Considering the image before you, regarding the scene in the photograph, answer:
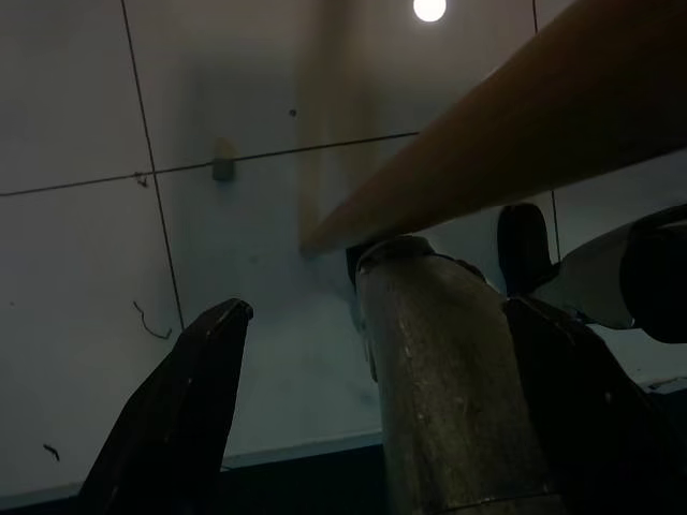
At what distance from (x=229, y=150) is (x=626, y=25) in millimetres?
597

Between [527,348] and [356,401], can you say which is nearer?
[527,348]

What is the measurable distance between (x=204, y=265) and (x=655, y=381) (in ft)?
2.330

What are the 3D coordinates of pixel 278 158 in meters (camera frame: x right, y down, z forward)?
(-0.101, -0.143, 0.635)

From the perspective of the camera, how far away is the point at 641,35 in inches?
3.40

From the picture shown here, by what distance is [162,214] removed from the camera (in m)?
0.640

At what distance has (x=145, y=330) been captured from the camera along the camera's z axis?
656 millimetres

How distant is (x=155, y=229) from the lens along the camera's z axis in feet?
2.105

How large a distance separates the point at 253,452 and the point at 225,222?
14.04 inches

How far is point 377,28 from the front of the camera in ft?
2.071

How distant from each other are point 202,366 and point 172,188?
0.614m

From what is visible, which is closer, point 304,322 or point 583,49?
point 583,49

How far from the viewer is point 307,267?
647mm

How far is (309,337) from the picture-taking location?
657mm

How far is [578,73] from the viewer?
0.327 feet

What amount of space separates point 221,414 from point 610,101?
0.361 feet

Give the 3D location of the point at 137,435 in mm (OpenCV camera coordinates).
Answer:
(-32, 28, 67)

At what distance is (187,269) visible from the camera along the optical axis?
0.646 m

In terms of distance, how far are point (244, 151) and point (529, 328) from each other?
0.589m

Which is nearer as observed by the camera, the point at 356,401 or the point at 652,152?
the point at 652,152

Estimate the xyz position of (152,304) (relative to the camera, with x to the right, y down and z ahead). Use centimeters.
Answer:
(-29.2, 7.2, 65.1)
